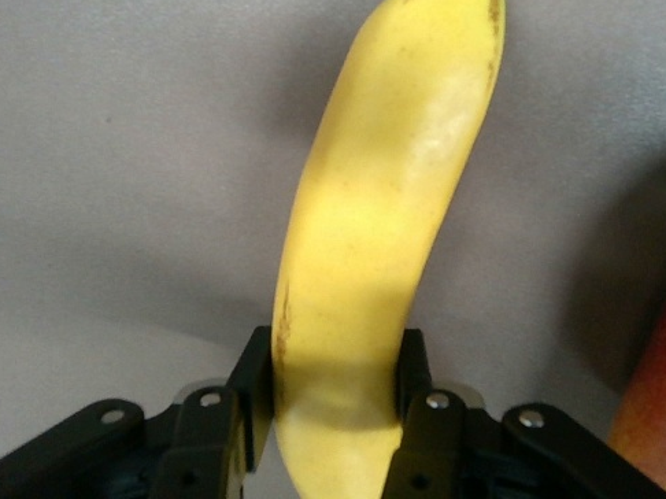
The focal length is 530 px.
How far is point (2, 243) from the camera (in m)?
0.17
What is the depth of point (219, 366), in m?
0.18
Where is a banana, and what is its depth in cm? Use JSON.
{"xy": [407, 107], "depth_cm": 11.8}
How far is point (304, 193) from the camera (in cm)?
13.1
